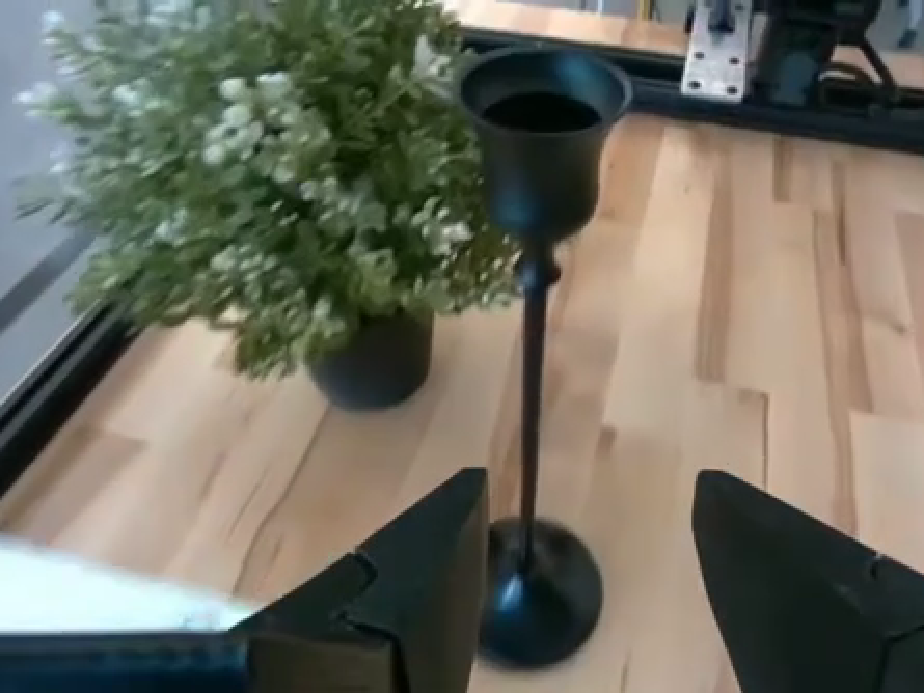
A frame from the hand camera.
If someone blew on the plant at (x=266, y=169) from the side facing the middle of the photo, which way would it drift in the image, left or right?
Left
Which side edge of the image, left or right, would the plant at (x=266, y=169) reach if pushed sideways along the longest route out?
Right
